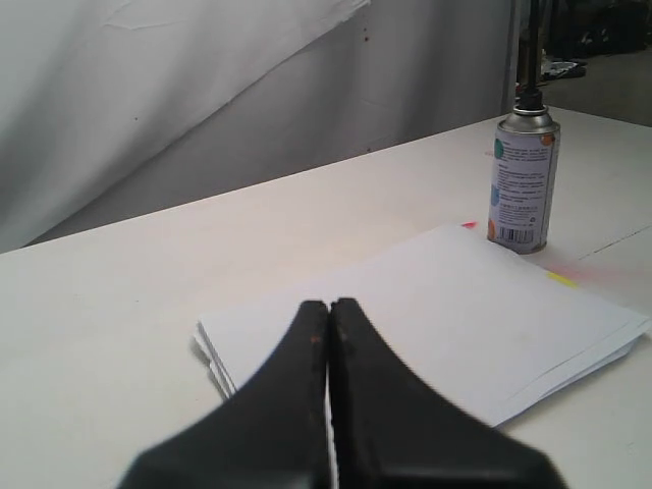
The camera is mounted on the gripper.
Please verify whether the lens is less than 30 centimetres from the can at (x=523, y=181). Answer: no
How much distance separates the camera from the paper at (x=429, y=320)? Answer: 43.4 centimetres or so.
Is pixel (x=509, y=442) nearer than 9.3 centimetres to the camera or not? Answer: yes
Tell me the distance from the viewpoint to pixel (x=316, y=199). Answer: That's 69.1 centimetres.
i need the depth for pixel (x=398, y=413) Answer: Close to 6.9 centimetres.
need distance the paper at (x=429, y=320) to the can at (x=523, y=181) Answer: It comes to 17.5 centimetres.
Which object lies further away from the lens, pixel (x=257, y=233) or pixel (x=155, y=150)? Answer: I think pixel (x=155, y=150).
